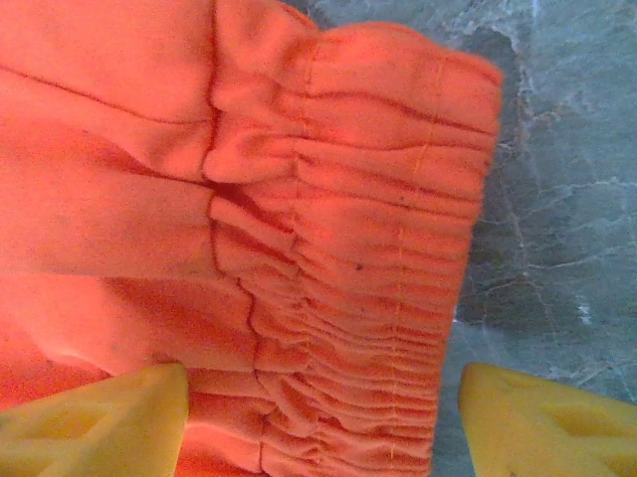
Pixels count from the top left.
The waistband located at [378, 249], left of the hand or right of it? -> right
To point directly at the waistband located at [378, 249], which way does the arm need to shift in the wrist camera view, upward or downward? -> up
